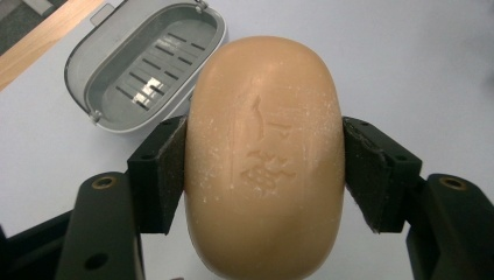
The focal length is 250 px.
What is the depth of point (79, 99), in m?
0.19
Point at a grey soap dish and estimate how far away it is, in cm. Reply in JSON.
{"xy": [138, 60], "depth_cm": 21.8}
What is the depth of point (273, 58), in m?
0.09
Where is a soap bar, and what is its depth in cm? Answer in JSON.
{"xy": [265, 148], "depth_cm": 8.3}
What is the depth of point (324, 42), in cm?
24.5
